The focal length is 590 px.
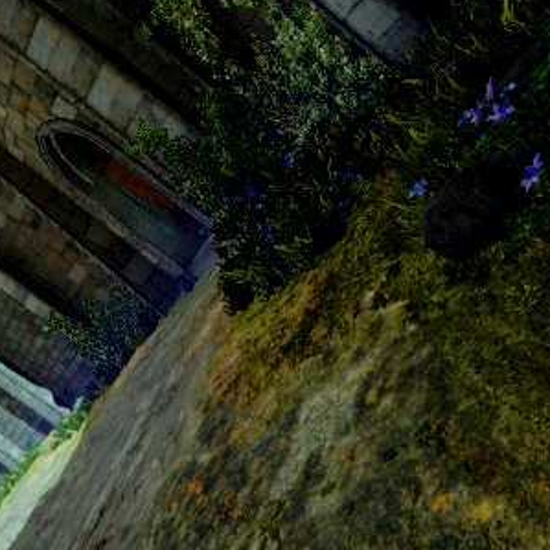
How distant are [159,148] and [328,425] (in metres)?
6.37

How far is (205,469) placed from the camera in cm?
389

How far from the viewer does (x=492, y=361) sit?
86.9 inches

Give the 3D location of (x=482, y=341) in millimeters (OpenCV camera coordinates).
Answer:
(722, 252, 2301)

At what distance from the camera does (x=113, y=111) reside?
29.2 feet

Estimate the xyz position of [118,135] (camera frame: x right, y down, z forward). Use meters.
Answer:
(-2.48, -2.15, 9.03)

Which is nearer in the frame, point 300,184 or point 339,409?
point 339,409

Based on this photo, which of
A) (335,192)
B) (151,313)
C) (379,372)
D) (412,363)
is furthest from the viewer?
(151,313)

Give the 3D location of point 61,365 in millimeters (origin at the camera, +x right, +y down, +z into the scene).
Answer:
(-6486, 2748, 16765)

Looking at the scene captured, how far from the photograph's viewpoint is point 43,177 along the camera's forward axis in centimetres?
1191

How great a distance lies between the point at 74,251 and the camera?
48.1 feet

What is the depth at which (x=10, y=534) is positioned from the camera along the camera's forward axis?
10193mm

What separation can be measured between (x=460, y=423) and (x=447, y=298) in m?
0.65

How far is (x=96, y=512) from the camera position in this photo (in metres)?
6.08

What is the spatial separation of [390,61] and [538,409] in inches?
196

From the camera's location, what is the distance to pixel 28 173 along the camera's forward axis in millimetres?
11855

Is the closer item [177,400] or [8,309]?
[177,400]

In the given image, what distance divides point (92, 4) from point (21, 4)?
106cm

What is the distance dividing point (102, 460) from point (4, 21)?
6762 millimetres

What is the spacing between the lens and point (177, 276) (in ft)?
40.4

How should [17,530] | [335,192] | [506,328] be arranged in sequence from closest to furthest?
[506,328] → [335,192] → [17,530]

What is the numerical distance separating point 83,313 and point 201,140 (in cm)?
855

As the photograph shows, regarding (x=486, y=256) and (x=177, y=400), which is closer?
(x=486, y=256)
